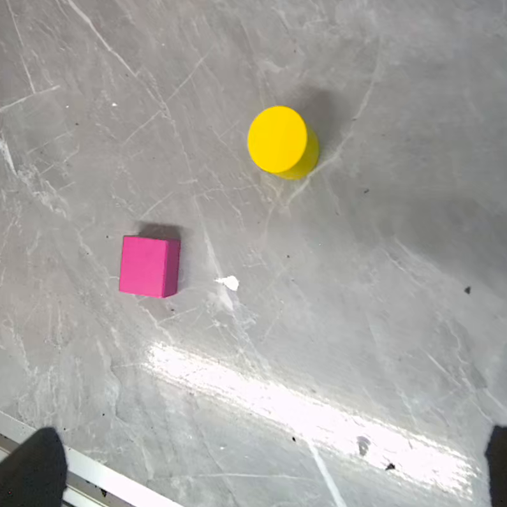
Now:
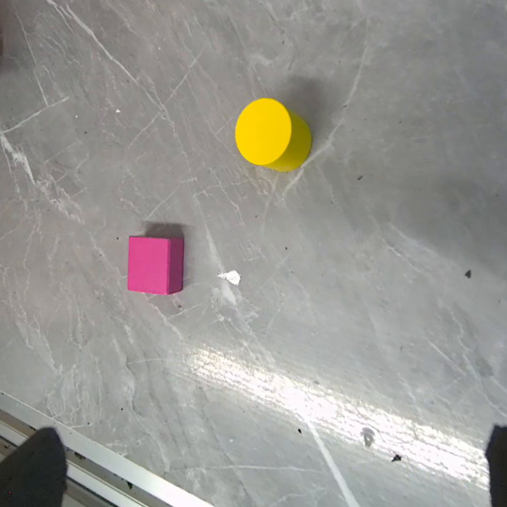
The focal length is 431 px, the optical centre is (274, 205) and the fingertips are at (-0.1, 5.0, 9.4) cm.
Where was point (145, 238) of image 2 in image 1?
[140, 239]
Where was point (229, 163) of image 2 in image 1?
[232, 167]
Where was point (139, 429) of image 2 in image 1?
[122, 435]
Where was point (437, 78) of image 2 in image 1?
[447, 100]
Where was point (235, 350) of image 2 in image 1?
[230, 356]
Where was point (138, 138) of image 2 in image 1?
[136, 134]
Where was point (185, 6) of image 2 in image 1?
[193, 4]
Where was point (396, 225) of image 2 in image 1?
[400, 239]
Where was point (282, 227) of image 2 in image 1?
[285, 235]
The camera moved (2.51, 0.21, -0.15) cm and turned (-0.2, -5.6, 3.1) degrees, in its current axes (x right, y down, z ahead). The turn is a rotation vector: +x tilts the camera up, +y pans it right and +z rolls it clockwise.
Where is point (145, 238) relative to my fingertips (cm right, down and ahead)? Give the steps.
Match in image 1: (140, 239)
Lens distortion: small
Corrected for the turn = (140, 239) rotated by (0.2, 5.6, -3.1) degrees = (187, 243)
Shift in x = 187 − 145 = 42 px
Pixels from centre = 187 − 274 = -87 px
Depth = (focal length × move right − pixels from centre × move ahead) ÷ shift = (431 × 2.51 − (-87) × (-0.15)) ÷ 42 = (1081.81 − 13.05) ÷ 42 = 1068.76 ÷ 42 = 25.4 cm
Right of the camera = (x − centre x) × depth ÷ focal length = (145 − 274) × 25.4 ÷ 431 = -7.6 cm
Down from the camera = (y − centre y) × depth ÷ focal length = (238 − 205) × 25.4 ÷ 431 = 1.9 cm
Offset = (right, down, depth) − fingertips = (-7.6, 1.9, 25.4) − (-0.1, 5.0, 9.4) = (-7.5, -3.1, 16.0) cm
Would the fingertips close on that exact spot? no
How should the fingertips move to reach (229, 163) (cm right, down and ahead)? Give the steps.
Match in image 1: (232, 167)
Lens distortion: small
Corrected for the turn = (232, 167) rotated by (0.2, 5.6, -3.1) degrees = (272, 167)
Shift in x = 272 − 229 = 43 px
Pixels from centre = 272 − 274 = -2 px
Depth = (focal length × move right − pixels from centre × move ahead) ÷ shift = (431 × 2.51 − (-2) × (-0.15)) ÷ 43 = (1081.81 − 0.3) ÷ 43 = 1081.51 ÷ 43 = 25.2 cm
Right of the camera = (x − centre x) × depth ÷ focal length = (229 − 274) × 25.2 ÷ 431 = -2.6 cm
Down from the camera = (y − centre y) × depth ÷ focal length = (163 − 205) × 25.2 ÷ 431 = -2.5 cm
Offset = (right, down, depth) − fingertips = (-2.6, -2.5, 25.2) − (-0.1, 5.0, 9.4) = (-2.5, -7.5, 15.8) cm
Would the fingertips close on that exact spot? no
